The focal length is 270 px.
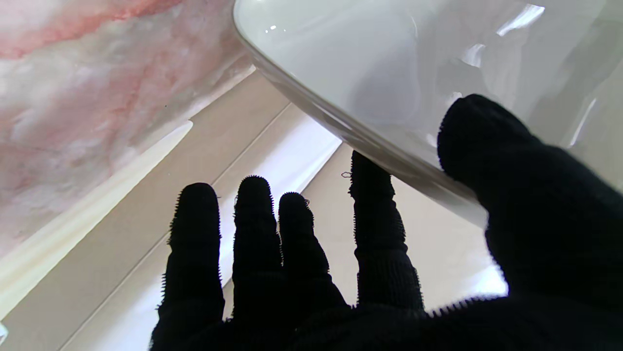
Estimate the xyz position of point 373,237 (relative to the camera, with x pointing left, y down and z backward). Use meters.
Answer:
(-0.023, 0.025, -0.105)

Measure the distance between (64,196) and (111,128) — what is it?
86 millimetres

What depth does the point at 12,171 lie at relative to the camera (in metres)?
0.194

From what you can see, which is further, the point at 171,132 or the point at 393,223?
the point at 171,132

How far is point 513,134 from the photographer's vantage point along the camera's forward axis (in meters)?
0.064

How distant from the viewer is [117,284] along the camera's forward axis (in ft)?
0.763

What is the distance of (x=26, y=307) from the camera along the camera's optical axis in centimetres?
22.6

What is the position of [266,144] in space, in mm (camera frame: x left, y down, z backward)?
(54, -35, -306)

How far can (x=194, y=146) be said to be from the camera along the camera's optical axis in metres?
0.299

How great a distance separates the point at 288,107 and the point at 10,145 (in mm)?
238

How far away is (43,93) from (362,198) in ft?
0.711

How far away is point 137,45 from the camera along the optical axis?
196 millimetres

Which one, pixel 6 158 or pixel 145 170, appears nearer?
pixel 6 158

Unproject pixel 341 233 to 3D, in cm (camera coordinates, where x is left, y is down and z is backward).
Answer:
(-3.0, 6.1, -27.9)

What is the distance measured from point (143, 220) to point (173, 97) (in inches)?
4.88

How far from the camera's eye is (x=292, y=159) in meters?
0.305

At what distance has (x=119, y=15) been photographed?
17.2cm

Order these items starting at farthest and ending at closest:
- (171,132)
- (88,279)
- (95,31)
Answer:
(171,132)
(88,279)
(95,31)

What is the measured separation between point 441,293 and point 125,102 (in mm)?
345

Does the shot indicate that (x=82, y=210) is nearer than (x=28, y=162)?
No

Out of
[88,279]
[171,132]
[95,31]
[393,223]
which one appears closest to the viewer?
[393,223]

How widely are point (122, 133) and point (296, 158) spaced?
171 millimetres

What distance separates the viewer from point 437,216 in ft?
0.969
